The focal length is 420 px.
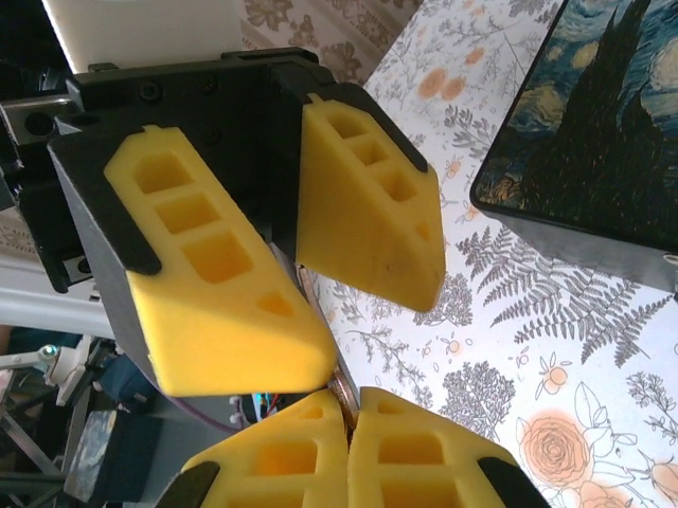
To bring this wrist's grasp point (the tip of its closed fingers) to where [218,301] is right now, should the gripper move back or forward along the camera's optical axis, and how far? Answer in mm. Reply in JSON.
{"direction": "back", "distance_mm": 20}

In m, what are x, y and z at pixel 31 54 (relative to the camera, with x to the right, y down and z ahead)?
(-0.113, -0.072, 0.148)

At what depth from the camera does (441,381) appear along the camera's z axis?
1.057 feet

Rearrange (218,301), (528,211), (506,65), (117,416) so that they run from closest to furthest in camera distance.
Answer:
(218,301) → (528,211) → (506,65) → (117,416)

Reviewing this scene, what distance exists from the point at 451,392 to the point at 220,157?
10.08 inches

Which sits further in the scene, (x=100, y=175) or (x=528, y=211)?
(x=528, y=211)

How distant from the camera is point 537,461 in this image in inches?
9.86

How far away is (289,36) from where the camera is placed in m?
0.603

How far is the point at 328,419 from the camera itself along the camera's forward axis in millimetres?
77

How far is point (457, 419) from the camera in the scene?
0.300 m

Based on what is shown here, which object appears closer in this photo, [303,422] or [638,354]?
[303,422]

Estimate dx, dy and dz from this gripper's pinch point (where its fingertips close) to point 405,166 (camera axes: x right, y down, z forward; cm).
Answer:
(1.6, -6.0, 2.2)

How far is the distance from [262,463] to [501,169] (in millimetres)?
223

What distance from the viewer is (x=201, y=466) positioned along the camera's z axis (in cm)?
6.2

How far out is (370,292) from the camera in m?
0.122

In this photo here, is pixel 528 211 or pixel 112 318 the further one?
pixel 528 211

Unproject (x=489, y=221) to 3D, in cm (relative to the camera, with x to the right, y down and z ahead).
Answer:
(12.3, -2.7, 34.3)

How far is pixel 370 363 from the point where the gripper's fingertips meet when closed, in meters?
0.302

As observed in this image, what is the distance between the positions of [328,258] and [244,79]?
0.060 meters

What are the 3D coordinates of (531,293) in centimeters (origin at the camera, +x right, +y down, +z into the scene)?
(13.5, 2.8, 29.3)

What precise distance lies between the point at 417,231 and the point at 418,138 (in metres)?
0.377

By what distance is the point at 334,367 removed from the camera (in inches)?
3.14

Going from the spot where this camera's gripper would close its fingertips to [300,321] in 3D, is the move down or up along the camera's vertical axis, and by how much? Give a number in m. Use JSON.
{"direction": "up", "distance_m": 0.023}

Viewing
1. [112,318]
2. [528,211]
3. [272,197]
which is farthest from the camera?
[528,211]

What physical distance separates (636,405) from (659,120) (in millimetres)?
150

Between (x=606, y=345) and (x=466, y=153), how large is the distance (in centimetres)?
21.3

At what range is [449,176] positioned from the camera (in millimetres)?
398
